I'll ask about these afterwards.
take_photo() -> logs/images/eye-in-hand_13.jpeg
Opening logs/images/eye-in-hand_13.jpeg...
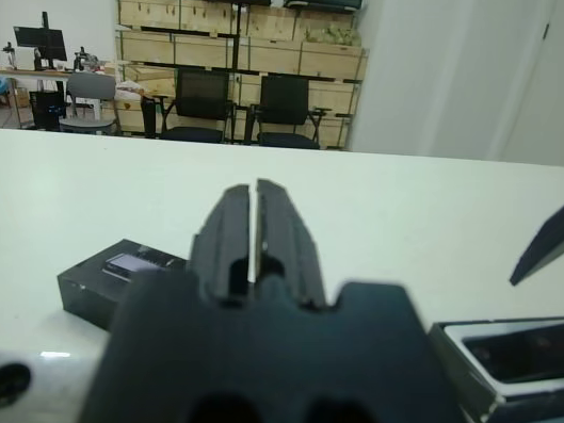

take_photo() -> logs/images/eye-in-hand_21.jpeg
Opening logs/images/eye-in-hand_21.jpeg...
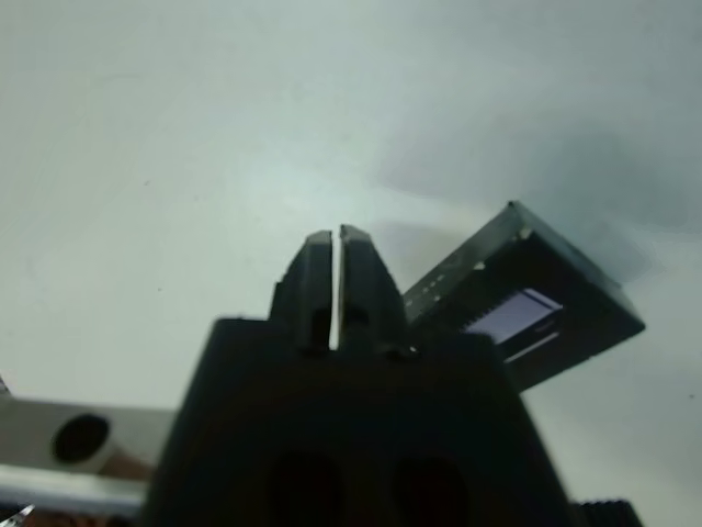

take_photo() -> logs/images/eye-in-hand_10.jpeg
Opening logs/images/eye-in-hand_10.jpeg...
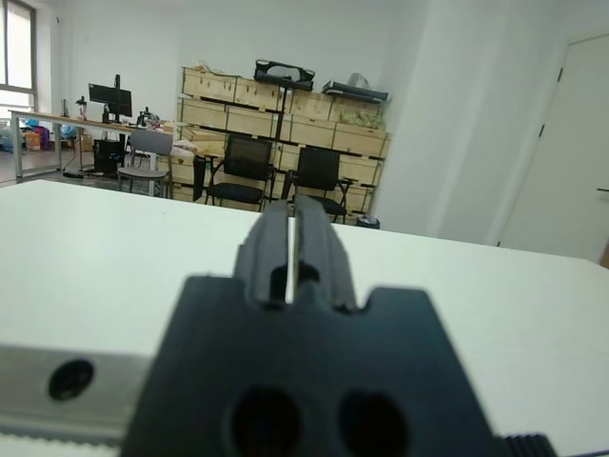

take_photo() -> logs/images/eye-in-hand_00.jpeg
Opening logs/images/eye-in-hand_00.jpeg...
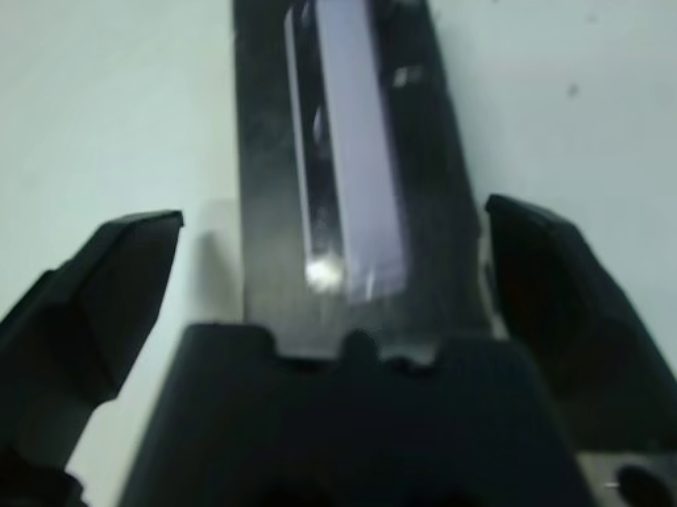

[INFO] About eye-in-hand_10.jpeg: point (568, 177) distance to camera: 1.90 m
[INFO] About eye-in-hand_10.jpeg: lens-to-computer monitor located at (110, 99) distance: 2.99 m
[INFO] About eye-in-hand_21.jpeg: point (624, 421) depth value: 0.16 m
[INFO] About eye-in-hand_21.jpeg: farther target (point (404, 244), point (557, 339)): point (404, 244)
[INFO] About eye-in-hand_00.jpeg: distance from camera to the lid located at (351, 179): 0.10 m
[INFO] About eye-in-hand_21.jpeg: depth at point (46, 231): 0.23 m
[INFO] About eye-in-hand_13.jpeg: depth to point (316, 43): 2.79 m
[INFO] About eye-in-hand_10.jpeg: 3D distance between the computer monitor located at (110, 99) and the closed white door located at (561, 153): 4.12 m
